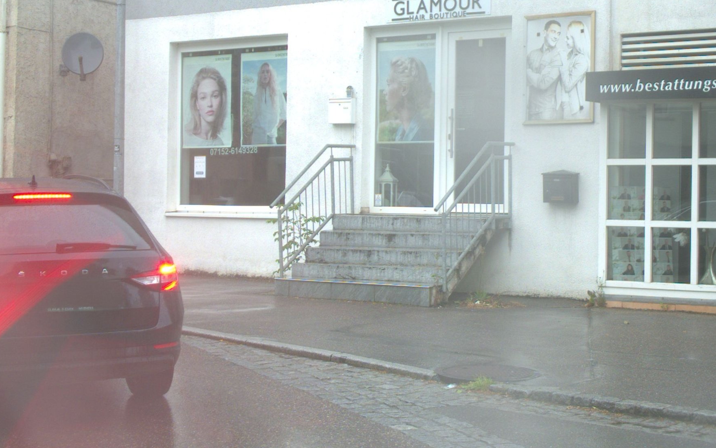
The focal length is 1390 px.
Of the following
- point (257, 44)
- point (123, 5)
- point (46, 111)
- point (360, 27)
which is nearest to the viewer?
point (360, 27)

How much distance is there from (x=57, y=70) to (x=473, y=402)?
14.3 meters

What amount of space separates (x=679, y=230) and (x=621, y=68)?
1.92 m

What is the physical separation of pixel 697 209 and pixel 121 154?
1036 centimetres

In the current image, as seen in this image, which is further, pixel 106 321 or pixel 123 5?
pixel 123 5

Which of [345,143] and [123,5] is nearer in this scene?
[345,143]

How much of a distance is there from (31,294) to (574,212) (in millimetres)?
9112

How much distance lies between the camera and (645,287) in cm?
1512

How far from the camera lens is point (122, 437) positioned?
811 cm

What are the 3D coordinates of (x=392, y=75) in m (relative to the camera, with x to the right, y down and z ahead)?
(0.44, -1.87, 17.75)

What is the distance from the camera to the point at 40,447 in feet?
26.1

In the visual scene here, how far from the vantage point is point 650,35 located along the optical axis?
1563 cm

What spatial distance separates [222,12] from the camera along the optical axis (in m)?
19.1

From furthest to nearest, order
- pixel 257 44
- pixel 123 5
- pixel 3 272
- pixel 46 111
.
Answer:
pixel 123 5
pixel 46 111
pixel 257 44
pixel 3 272

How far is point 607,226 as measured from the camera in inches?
621

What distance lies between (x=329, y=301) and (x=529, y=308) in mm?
2267

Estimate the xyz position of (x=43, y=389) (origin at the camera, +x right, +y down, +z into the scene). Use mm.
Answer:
(-1849, 966, 8195)

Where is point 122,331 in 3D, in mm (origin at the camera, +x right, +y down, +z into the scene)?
(-1388, 626, 8203)

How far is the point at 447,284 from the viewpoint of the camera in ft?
49.7

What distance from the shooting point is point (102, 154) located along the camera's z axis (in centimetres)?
2328

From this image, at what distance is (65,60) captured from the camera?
22.4 m

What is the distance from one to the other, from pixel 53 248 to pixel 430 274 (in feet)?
25.5

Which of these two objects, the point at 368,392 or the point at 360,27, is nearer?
the point at 368,392
